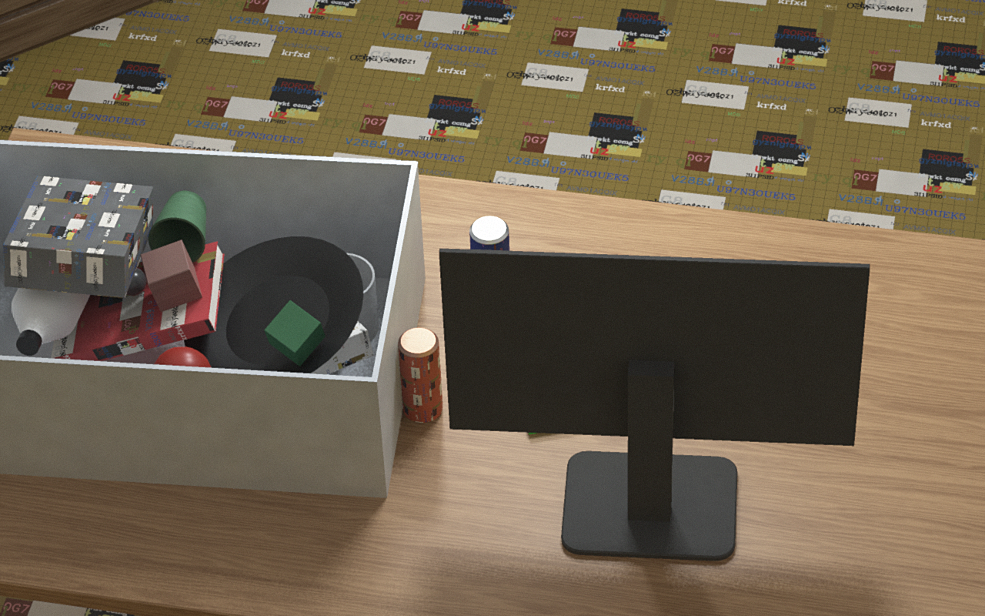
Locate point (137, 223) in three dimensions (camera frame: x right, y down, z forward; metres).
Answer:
(-0.462, -0.110, 3.757)

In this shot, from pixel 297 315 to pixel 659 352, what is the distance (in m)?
0.495

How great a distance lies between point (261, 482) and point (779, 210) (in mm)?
1517

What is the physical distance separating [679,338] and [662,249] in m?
0.574

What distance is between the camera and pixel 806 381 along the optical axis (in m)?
3.497

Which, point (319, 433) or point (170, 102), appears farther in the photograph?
point (170, 102)

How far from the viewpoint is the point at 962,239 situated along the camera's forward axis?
13.182 ft

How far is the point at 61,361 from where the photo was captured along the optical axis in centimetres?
360.4

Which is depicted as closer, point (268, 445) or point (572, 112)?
point (268, 445)

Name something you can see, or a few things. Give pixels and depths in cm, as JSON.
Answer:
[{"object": "plate", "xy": [267, 292], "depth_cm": 381.9}, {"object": "cup", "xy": [181, 224], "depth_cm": 389.1}]

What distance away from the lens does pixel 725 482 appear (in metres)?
3.708

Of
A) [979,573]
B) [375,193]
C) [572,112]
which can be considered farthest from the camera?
[572,112]

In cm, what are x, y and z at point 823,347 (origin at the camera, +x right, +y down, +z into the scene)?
(39.5, 4.7, 345.3)

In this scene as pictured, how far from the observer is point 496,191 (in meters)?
4.115

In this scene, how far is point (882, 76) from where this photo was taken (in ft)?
17.039

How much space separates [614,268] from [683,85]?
1851mm

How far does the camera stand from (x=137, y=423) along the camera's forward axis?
3.669 m

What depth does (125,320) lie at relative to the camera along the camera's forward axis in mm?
3794
